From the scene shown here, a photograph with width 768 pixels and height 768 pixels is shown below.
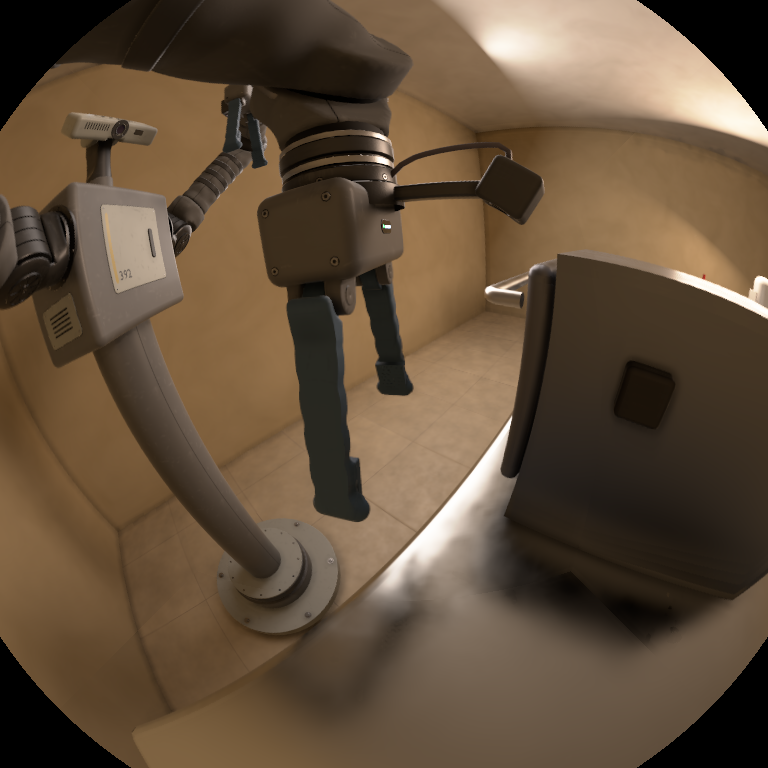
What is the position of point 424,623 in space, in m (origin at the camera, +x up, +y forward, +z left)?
(-0.222, 0.188, -0.038)

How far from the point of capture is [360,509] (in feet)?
0.471

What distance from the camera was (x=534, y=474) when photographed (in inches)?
9.03

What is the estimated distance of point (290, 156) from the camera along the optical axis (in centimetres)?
9.6

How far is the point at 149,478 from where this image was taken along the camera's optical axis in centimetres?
110.2

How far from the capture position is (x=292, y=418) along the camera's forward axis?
70.69 inches

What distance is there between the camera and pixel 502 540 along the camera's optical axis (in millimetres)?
254

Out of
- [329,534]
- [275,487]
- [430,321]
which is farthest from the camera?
[430,321]

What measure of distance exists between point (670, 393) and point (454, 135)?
347.7 cm

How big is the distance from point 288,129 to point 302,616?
1147 mm

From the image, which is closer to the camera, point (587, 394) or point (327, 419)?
point (327, 419)

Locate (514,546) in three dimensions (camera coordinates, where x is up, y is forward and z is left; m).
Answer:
(-0.178, 0.244, -0.143)

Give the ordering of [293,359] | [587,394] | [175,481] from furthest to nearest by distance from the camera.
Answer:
[293,359] → [175,481] → [587,394]

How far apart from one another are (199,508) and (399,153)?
2589mm

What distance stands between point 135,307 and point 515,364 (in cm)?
245.5

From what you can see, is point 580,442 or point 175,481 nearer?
point 580,442

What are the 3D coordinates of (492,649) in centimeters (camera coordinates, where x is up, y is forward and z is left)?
(-23.6, 15.2, -9.7)

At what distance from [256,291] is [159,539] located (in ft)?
4.855

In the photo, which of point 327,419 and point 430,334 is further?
point 430,334

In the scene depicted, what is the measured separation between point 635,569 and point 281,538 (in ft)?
3.548

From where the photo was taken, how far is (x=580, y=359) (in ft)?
0.530

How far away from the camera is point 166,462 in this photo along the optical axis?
1.508 ft

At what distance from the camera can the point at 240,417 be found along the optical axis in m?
1.499
